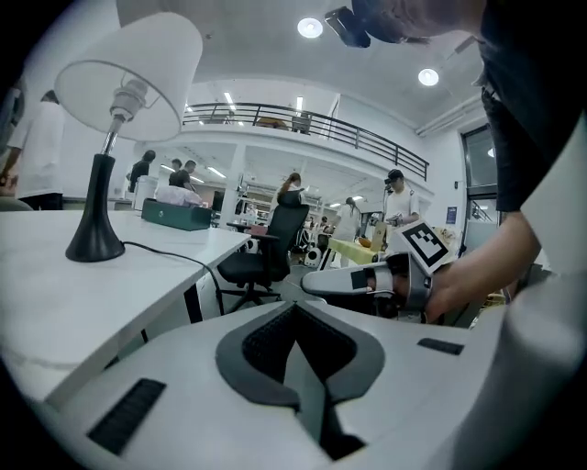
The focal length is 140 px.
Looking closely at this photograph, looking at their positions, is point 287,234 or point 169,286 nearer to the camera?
point 169,286

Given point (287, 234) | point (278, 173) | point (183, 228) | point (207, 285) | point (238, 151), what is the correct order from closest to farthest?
point (183, 228)
point (287, 234)
point (207, 285)
point (238, 151)
point (278, 173)

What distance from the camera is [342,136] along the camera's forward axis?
2.99 m

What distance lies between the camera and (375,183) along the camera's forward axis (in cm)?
337.3

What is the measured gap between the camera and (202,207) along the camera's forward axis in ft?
1.44

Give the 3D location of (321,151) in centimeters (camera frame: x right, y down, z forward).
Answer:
(63.0, -185.7, 277.8)

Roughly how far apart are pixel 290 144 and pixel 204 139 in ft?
6.91

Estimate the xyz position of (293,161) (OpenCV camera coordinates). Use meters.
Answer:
(0.001, -1.916, 3.364)

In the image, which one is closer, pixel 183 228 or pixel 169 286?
pixel 169 286

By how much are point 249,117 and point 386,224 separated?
13.010 ft

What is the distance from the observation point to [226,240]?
0.40m

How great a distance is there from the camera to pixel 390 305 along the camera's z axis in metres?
0.14

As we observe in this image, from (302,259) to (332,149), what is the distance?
8.359ft

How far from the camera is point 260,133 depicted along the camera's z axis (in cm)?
259.6

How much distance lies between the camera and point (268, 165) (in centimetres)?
404.4

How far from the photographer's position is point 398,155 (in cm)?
309.9

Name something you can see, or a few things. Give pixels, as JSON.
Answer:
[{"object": "white table", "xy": [54, 302]}]

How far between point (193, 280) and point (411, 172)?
5087mm
